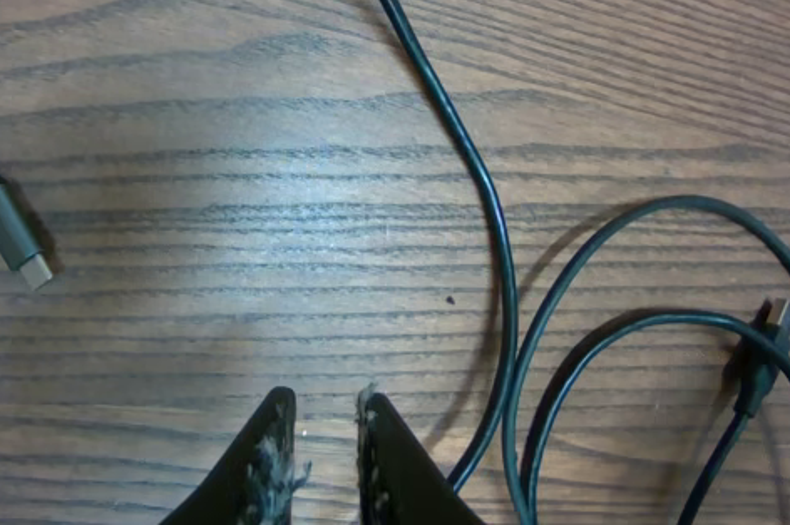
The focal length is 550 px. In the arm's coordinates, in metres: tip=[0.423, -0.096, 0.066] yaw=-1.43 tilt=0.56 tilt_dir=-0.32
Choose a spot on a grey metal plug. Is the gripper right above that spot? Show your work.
Grey metal plug: at (17, 241)
Where the gripper would land: (265, 345)
Gap right in the picture ≈ -0.066 m
Gap up in the picture ≈ 0.031 m
Picture right, in the arm's axes = (cos(yaw), sin(yaw)) = (cos(-1.43), sin(-1.43)) = (0.140, -0.990)
Picture up, in the arm's axes = (-sin(yaw), cos(yaw)) = (0.990, 0.140)
Move = gap right * picture right + gap up * picture up = -0.066 * (0.140, -0.990) + 0.031 * (0.990, 0.140) = (0.021, 0.070) m
New position = tip + move = (0.423, -0.096) + (0.021, 0.070) = (0.444, -0.026) m
Distance to move = sqrt(0.021^2 + 0.070^2) = 0.073 m
Lined up (within 0.02 m)? 0.073 >= 0.02, so no
